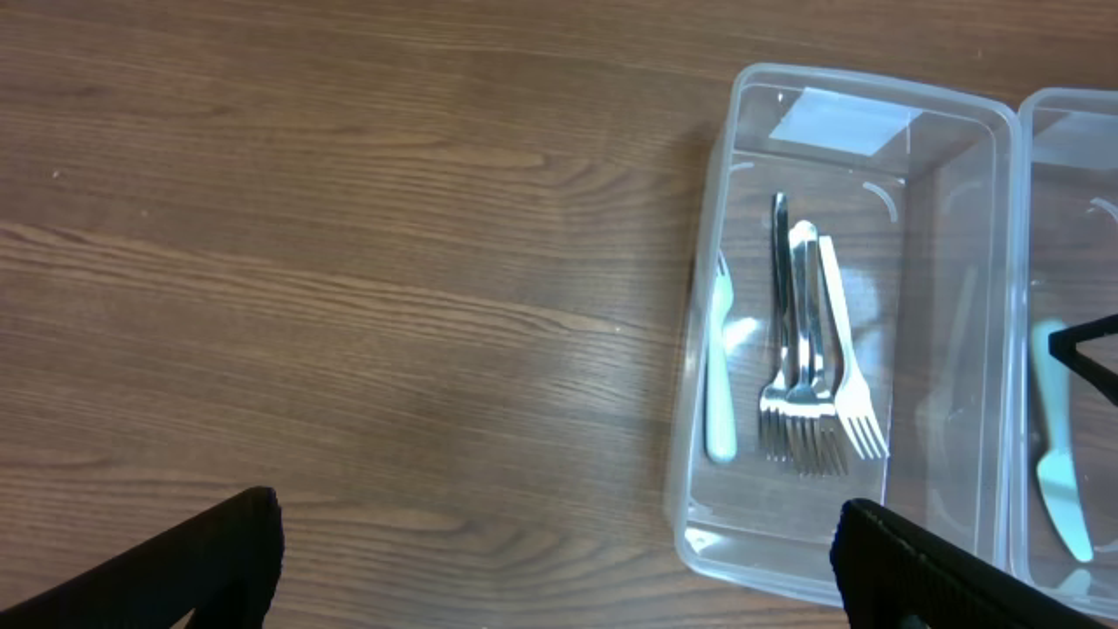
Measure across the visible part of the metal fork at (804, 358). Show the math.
Physical span ≈ 18.0 cm
Edges: (789, 234), (818, 472)
Span in pixels = √((818 − 789)² + (472 − 234)²) = 240 px
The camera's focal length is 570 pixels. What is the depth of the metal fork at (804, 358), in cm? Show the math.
Depth = focal length × physical span / span in pixels = 570 × 18.0 / 240 = 42.8 cm
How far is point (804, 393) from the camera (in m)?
0.42
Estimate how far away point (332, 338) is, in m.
0.43
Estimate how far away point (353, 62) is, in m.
0.47
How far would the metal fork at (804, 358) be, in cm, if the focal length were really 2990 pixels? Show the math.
Depth = focal length × physical span / span in pixels = 2990 × 18.0 / 240 = 224.2 cm
